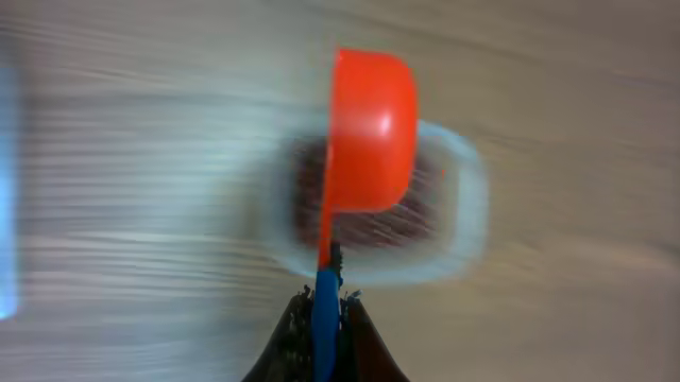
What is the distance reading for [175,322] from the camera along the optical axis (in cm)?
28.2

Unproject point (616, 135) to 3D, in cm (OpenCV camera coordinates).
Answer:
(33.4, -6.5, 40.7)

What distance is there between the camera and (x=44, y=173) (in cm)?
25.4

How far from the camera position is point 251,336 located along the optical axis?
0.299 meters

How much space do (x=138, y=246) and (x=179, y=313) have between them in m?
0.064

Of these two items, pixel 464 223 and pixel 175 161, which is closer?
pixel 175 161

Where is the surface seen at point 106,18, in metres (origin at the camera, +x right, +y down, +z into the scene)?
(-0.177, -0.131, 0.262)

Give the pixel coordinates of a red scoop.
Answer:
[366,126]

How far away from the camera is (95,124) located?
26.2cm

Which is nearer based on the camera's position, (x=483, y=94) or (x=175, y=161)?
(x=175, y=161)

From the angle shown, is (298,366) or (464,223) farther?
(464,223)

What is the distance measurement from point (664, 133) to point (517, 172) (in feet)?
0.751

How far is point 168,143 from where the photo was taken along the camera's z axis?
0.906 feet

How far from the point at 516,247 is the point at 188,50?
37.3 cm

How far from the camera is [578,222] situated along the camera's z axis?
394 mm

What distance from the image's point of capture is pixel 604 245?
0.406m

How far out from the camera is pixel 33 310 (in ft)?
0.837

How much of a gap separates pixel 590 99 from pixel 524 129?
0.101 metres
